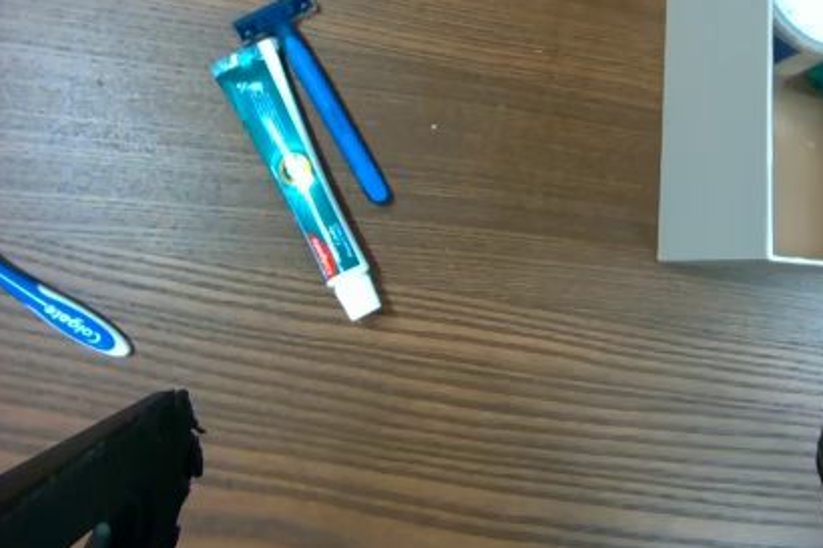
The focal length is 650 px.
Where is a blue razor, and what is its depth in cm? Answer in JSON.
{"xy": [271, 23], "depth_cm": 32.4}
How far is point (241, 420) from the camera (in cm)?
30.7
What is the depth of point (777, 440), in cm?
36.0
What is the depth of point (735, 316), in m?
0.36
